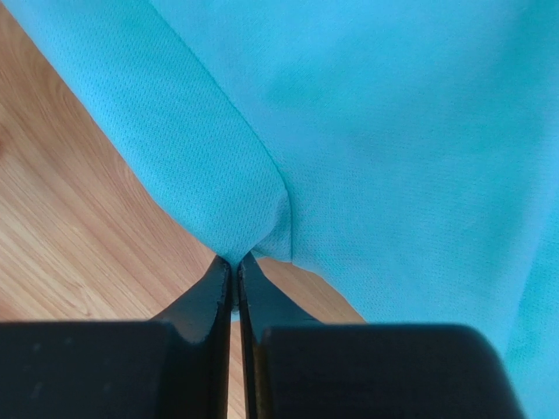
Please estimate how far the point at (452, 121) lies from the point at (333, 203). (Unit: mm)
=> 58 millimetres
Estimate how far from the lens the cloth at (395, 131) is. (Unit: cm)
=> 16.2 centimetres
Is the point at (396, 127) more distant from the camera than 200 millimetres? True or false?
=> False
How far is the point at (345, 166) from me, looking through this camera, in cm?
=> 16.4 centimetres
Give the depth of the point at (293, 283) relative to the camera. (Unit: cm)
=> 19.1 centimetres
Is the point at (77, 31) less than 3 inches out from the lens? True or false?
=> False
